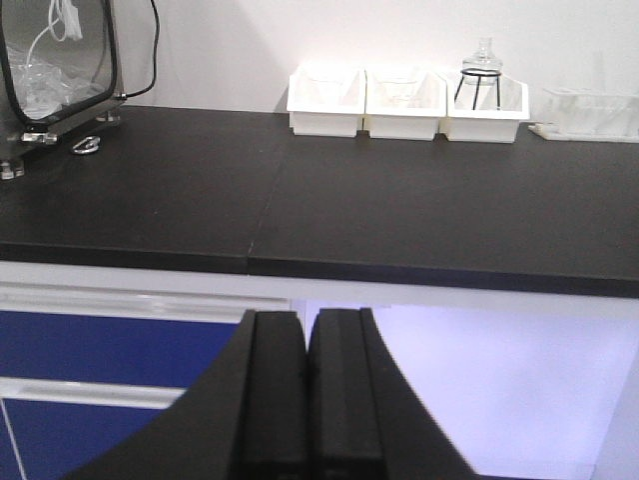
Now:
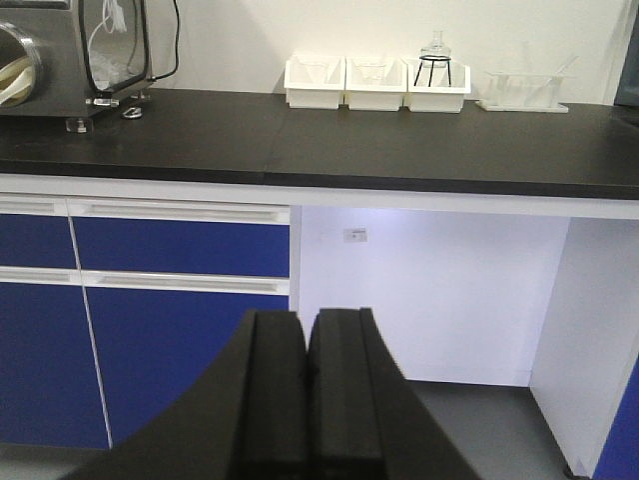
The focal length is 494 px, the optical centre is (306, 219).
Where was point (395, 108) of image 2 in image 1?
[429, 136]
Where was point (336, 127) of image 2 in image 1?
[353, 166]
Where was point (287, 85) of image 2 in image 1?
[290, 107]
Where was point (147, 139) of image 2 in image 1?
[91, 191]
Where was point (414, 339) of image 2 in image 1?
[449, 425]
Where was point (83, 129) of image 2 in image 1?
[9, 174]
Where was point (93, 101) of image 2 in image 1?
[21, 136]
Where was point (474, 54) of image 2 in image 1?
[528, 66]
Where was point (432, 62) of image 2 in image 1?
[478, 78]
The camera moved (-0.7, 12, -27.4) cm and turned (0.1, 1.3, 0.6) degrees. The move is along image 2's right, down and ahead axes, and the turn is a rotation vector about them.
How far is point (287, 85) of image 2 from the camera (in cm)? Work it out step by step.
In image 1: (290, 107)
Lens distortion: small
Without the rotation = (290, 107) rotated by (-0.1, -1.3, -0.6) degrees = (278, 108)
Shift in y = 108 - 85 = 23 px
Pixels from centre = 108 - 219 = -111 px
Depth = (focal length * move down - pixels from centre * move ahead) / shift = (494 * 12 - (-111) * (-27.4)) / 23 = (5928 - 3041.4) / 23 = 2886.6 / 23 = 125.5 cm
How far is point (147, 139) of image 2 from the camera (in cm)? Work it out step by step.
In image 1: (91, 191)
Lens distortion: small
Without the rotation = (91, 191) rotated by (-0.1, -1.3, -0.6) degrees = (77, 194)
Shift in x = 77 - 147 = -70 px
Pixels from centre = 77 - 306 = -229 px
Depth = (focal length * move right - pixels from centre * move ahead) / shift = (494 * (-0.7) - (-229) * (-27.4)) / (-70) = (-345.8 - 6274.6) / (-70) = -6620.4 / (-70) = 94.6 cm
